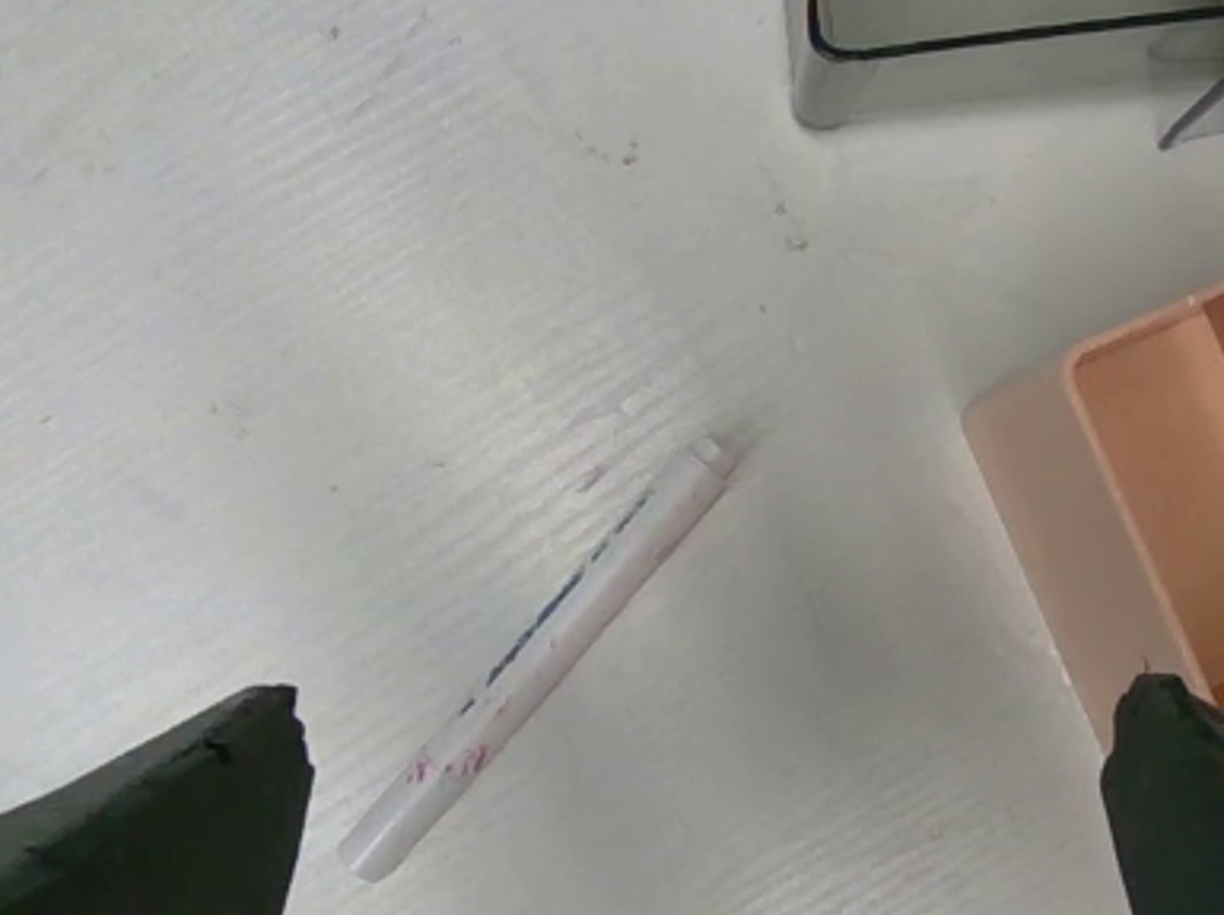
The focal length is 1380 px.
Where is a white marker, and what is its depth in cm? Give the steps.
Location: (681, 494)
Opposite edges: (355, 872), (720, 449)
Apparent span = √((720 − 355)² + (872 − 449)²) = 559 px
True span ≈ 12.5 cm
Distance from the camera = focal length × true span ÷ apparent span = 1380 × 12.5 ÷ 559 = 30.9 cm
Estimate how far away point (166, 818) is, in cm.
11.2
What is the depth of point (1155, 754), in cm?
13.5
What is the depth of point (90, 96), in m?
0.306
